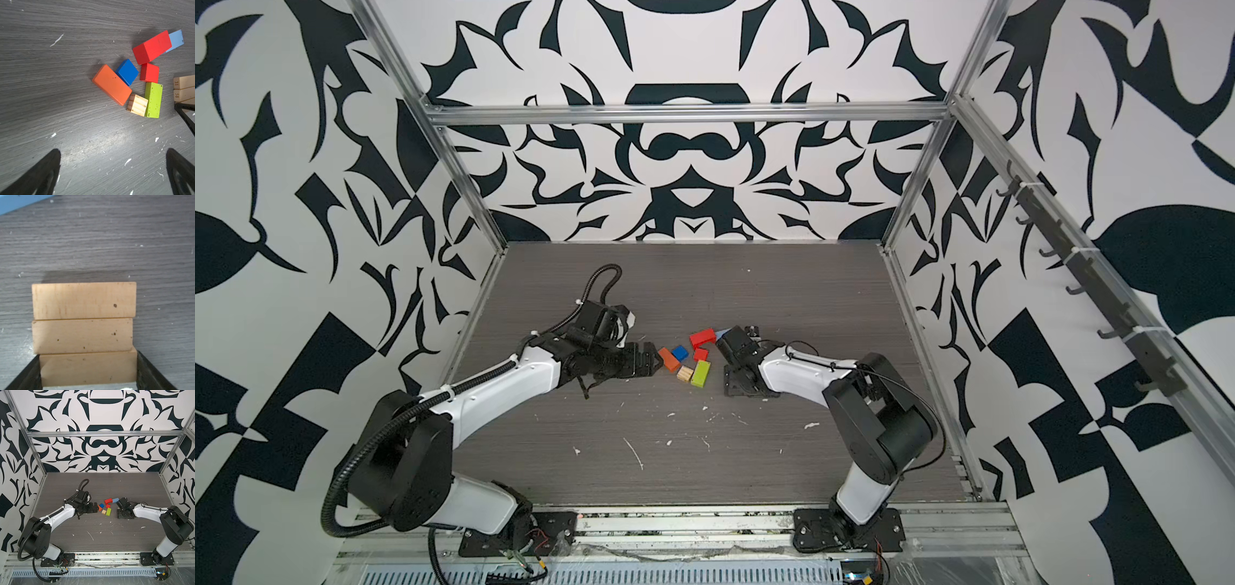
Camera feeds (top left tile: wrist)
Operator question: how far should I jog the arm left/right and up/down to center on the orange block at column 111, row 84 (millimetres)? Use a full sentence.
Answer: The horizontal and vertical correction to target the orange block at column 111, row 84 is 2 mm right and 26 mm up.
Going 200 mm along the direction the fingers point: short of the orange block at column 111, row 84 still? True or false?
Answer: false
